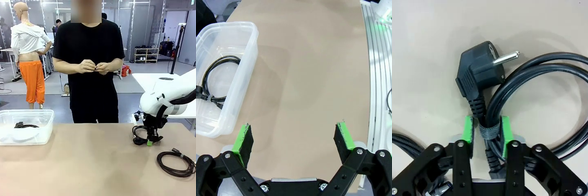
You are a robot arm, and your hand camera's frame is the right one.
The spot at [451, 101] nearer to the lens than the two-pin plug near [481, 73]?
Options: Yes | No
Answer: No
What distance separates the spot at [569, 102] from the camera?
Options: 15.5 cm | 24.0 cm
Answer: 15.5 cm
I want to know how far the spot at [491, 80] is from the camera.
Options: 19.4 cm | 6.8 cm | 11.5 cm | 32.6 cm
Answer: 11.5 cm
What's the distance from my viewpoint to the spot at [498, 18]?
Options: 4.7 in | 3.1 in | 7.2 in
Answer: 4.7 in
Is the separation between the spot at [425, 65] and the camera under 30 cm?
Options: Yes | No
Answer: Yes
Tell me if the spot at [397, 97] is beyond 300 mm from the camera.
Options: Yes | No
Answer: No
